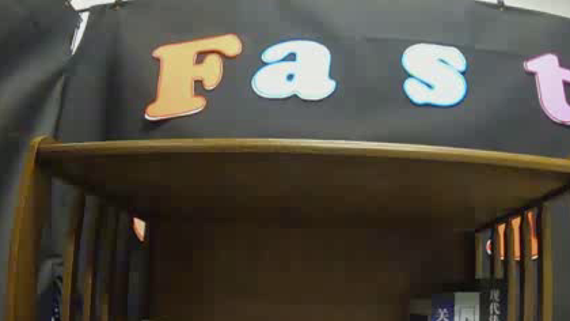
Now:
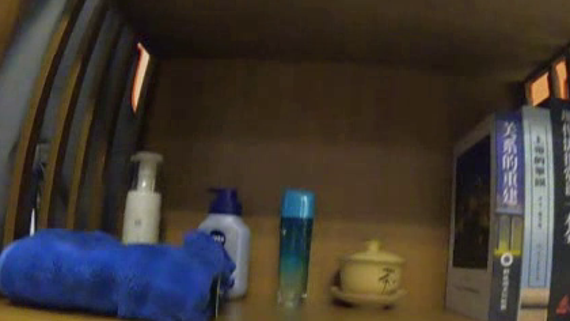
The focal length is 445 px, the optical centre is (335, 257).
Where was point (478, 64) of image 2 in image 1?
[433, 225]
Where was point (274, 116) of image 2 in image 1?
[258, 279]
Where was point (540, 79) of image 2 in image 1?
[486, 237]
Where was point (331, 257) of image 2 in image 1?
out of view
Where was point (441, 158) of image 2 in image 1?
[399, 309]
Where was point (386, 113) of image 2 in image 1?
[351, 273]
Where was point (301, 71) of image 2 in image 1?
[279, 236]
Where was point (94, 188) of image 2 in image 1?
out of view
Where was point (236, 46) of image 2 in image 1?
[222, 218]
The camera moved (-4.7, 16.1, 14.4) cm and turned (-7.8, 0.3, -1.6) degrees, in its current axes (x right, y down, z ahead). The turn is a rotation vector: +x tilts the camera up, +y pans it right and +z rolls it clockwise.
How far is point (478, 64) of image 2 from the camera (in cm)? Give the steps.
Match in image 1: (433, 225)
Lens distortion: too large to triangulate
Depth ≈ 54.7 cm
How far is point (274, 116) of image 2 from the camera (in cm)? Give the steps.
Match in image 1: (258, 279)
Lens distortion: too large to triangulate
Depth ≈ 58.0 cm
